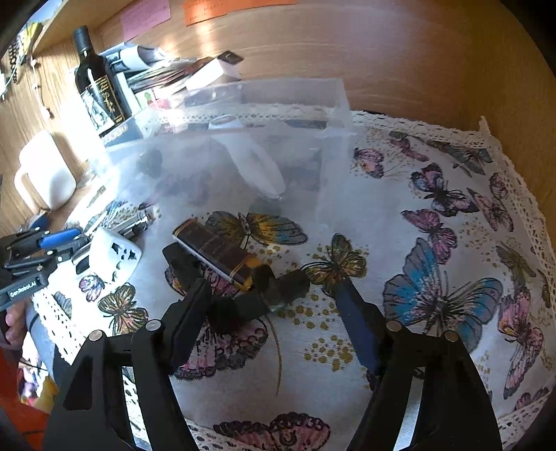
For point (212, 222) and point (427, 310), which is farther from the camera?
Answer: Point (212, 222).
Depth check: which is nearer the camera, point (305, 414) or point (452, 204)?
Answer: Point (305, 414).
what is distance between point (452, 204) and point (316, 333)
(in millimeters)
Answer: 172 mm.
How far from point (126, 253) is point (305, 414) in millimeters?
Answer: 156 mm.
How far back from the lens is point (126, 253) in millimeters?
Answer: 133 mm.
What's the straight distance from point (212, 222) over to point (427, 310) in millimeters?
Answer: 166 mm.
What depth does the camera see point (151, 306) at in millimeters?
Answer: 123 mm.
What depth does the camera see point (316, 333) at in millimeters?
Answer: 105 mm.
